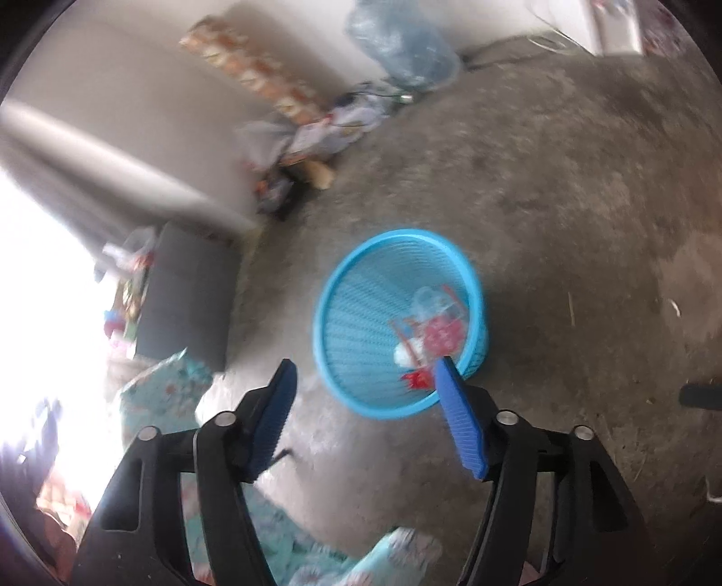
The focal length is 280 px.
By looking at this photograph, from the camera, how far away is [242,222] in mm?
1125

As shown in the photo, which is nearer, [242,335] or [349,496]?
[349,496]

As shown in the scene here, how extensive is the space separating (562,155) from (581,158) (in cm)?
5.0

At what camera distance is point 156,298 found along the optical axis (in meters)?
0.834

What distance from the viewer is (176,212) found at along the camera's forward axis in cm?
104.9

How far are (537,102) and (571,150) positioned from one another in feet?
0.715

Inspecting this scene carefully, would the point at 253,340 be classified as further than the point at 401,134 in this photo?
Yes

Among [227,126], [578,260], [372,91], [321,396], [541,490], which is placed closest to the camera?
[541,490]

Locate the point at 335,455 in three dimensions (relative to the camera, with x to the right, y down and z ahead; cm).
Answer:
(-8.1, 39.6, 60.6)

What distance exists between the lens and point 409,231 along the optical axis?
0.380 m

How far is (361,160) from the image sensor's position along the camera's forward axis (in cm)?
87.6

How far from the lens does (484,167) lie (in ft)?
1.914

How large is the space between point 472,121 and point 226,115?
1092 millimetres

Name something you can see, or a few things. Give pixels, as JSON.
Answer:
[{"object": "clear plastic container", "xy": [429, 300]}, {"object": "wrapper", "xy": [440, 336]}]

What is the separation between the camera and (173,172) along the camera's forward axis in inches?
32.59

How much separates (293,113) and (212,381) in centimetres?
105.8

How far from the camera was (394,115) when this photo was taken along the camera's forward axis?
2.814 feet

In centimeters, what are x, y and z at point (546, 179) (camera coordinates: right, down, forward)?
(39.3, -25.8, 48.0)
